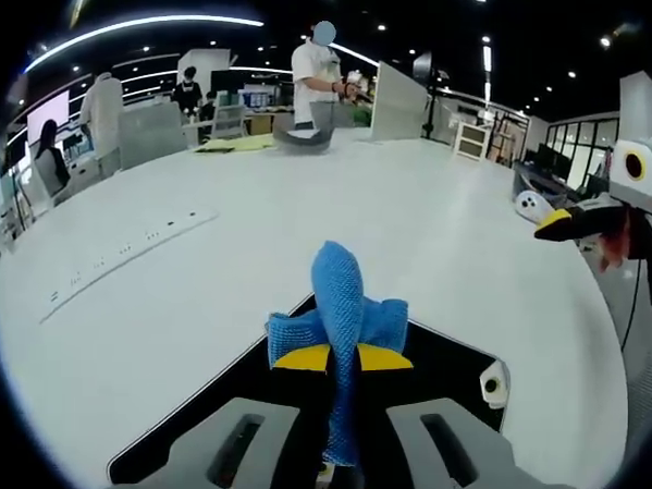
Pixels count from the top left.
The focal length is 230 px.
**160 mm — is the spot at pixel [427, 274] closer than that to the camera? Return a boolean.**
False

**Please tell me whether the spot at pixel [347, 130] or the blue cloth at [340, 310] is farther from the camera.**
The spot at pixel [347, 130].

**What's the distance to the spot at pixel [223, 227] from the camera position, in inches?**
10.0 in.

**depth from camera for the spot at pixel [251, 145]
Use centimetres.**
67.5 cm.

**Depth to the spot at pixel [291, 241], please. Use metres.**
0.238 m.

